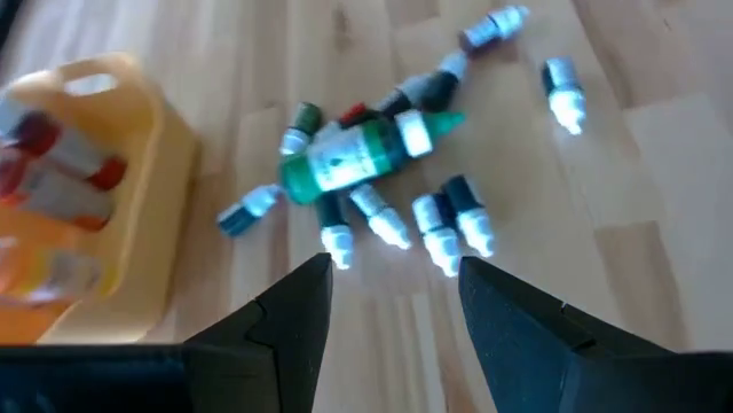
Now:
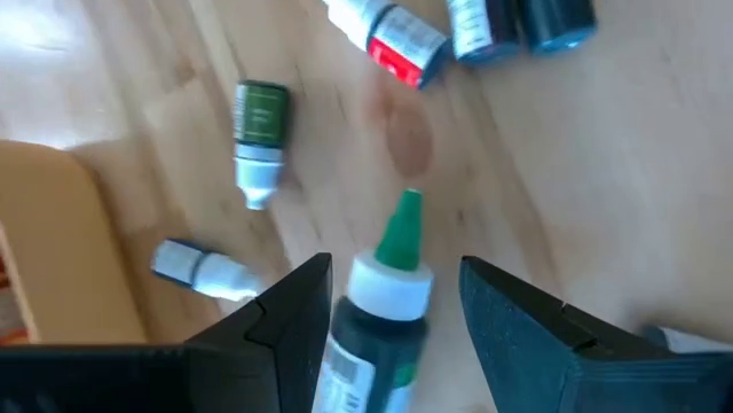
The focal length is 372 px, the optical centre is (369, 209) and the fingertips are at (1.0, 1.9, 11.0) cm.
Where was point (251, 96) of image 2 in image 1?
[304, 108]
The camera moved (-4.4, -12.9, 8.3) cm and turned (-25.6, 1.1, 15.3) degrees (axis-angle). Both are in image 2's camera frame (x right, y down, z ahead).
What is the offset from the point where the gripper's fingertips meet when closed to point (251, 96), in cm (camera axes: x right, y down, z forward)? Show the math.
In image 1: (304, 108)
Lens distortion: small
Corrected for the turn = (304, 108) rotated by (25.6, -1.1, -15.3) degrees = (222, -79)
Disparity in y = -79 - 96 = -175 px
Pixels from centre = -79 - 209 = -288 px
Depth = (focal length · move down - pixels from centre · move ahead) / disparity = (372 · (-12.9) - (-288) · 8.3) / (-175) = (-4798.8 - (-2390.4)) / (-175) = -2408.4 / (-175) = 13.8 cm
Right of the camera = (x - centre x) · depth / focal length = (251 - 369) · 13.8 / 372 = -4.4 cm
Down from the camera = (y - centre y) · depth / focal length = (96 - 209) · 13.8 / 372 = -4.2 cm
From the fingertips = (right, down, depth) - fingertips = (-4.4, -4.2, 13.8) - (1.0, 1.9, 11.0) = (-5.4, -6.1, 2.8) cm
Would the fingertips close on that exact spot? no
